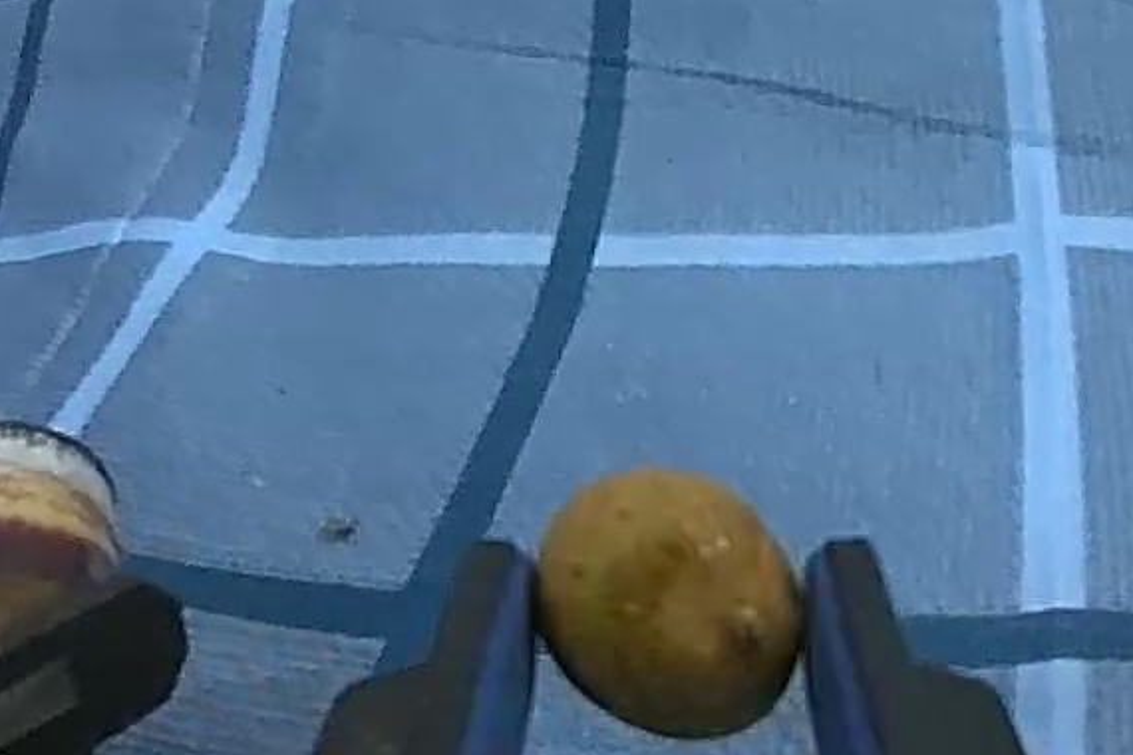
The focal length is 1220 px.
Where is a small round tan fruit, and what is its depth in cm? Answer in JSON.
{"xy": [666, 585], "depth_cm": 11.2}
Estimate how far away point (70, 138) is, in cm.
35.3
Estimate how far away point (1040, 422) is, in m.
0.214
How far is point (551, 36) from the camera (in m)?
0.318
